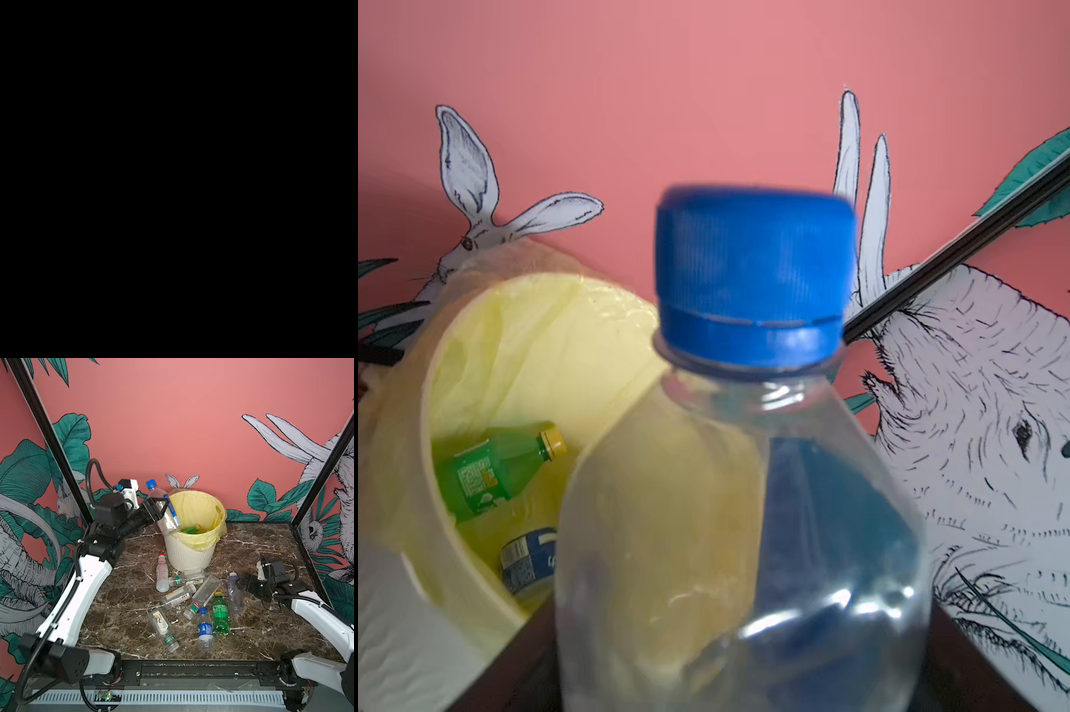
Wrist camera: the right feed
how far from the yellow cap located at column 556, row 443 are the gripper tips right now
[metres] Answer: roughly 0.390 meters
